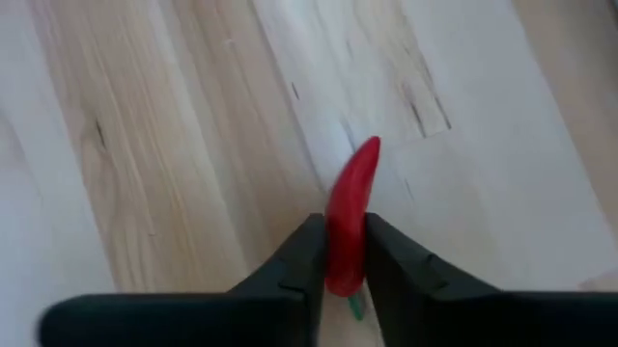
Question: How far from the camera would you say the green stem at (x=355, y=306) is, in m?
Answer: about 0.101m

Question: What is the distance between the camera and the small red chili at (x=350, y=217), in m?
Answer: about 0.092m

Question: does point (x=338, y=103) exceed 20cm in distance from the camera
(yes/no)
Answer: no

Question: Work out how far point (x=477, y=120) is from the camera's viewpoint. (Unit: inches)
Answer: about 4.6in

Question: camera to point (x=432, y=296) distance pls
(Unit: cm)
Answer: about 5.6cm

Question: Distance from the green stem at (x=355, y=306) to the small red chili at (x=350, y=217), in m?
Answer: about 0.031m

